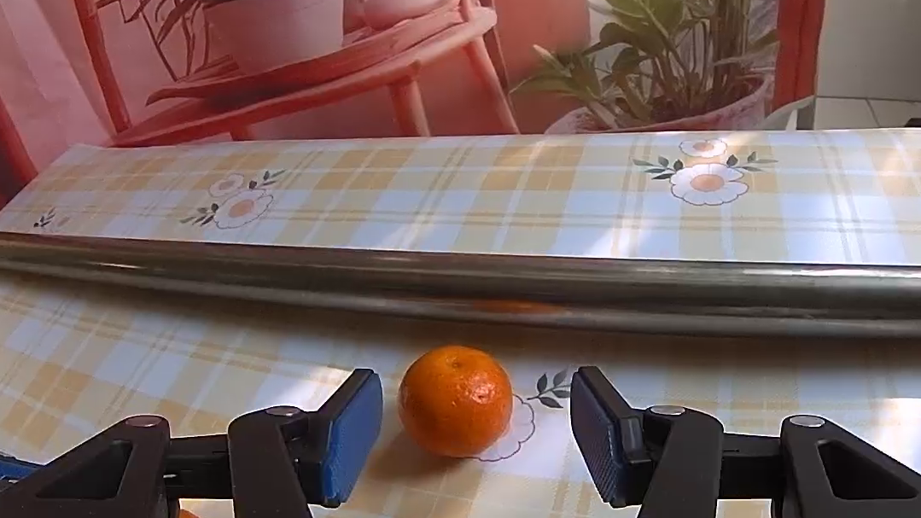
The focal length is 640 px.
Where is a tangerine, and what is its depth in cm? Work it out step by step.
Position in the image: (455, 400)
Opposite edges: (399, 390), (511, 412)
Size in pixels = √((511 − 399)² + (412 − 390)²) = 114 px
True size ≈ 3.8 cm
Depth = focal length × true size / size in pixels = 640 × 3.8 / 114 = 21.3 cm
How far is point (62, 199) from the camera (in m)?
0.452
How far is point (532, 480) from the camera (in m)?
0.198
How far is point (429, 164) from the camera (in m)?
0.370
